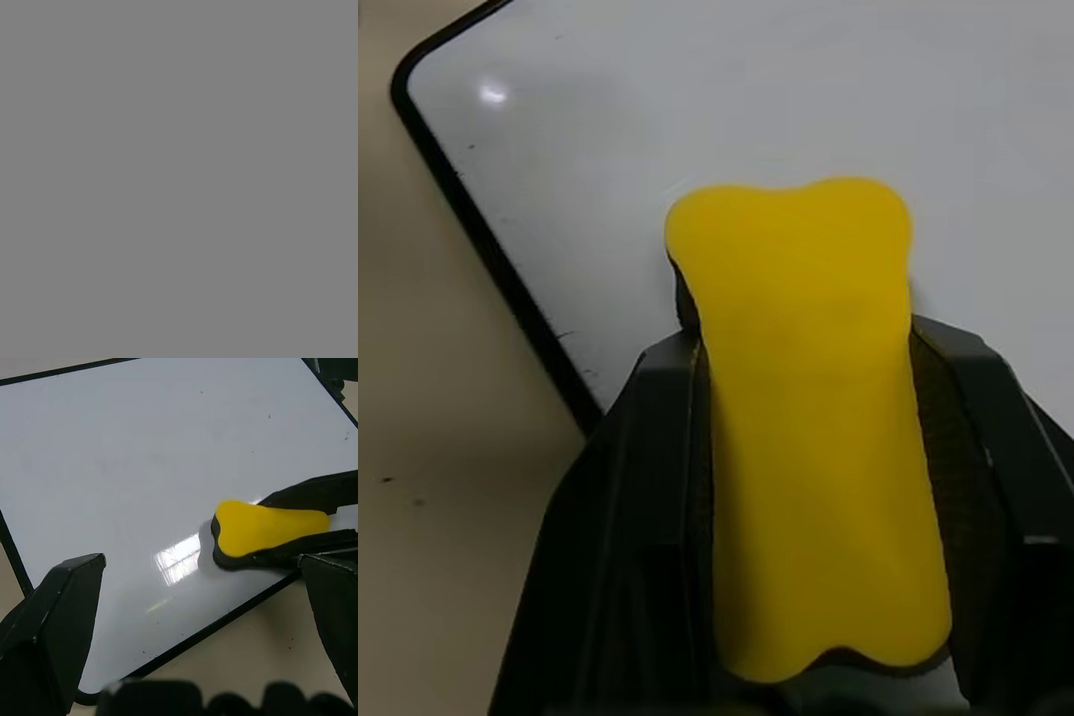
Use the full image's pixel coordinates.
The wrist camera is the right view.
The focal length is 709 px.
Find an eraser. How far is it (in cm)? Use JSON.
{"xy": [812, 412], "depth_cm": 9.0}
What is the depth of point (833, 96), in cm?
12.6
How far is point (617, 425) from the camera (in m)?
0.074
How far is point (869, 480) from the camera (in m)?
0.086
